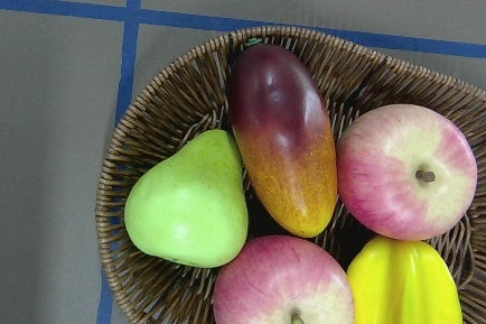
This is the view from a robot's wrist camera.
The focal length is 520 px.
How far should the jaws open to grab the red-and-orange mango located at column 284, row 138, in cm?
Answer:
5.6 cm
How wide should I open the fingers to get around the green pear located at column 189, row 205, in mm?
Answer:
71 mm
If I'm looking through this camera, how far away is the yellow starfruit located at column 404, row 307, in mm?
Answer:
312 mm
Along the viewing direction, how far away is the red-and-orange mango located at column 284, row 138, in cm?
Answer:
29.9 cm
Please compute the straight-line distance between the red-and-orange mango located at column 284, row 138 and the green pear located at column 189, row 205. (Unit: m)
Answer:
0.067 m
